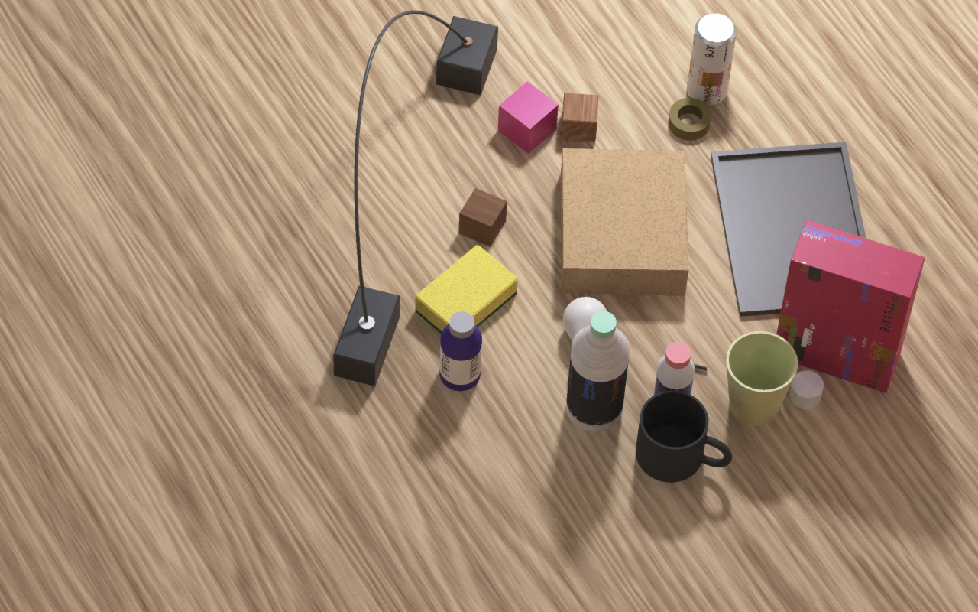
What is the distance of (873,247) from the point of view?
12.315 feet

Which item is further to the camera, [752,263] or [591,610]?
[752,263]

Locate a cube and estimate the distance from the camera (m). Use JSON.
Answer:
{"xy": [482, 217], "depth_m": 3.967}

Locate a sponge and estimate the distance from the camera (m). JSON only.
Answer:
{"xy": [467, 290], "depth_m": 3.918}

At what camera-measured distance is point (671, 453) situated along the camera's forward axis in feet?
12.34

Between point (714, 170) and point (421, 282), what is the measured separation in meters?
0.41

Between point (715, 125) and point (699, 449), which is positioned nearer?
point (699, 449)

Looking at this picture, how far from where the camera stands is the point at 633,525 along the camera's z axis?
3.79 meters

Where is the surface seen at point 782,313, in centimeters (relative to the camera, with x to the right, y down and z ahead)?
(35.4, 0.9, 383.6)

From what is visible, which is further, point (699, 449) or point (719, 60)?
point (719, 60)

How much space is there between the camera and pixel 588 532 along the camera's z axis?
3779 mm

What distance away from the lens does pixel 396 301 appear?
153.13 inches

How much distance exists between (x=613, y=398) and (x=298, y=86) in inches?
25.52

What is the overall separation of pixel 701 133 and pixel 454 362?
0.50 metres

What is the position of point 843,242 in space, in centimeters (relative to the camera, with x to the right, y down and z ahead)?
(41.9, -7.5, 375.6)

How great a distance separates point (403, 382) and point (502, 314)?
15.8 cm

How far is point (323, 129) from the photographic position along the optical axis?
4.09 metres

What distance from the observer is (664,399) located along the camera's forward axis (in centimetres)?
380.8

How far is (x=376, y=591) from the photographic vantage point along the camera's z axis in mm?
3728
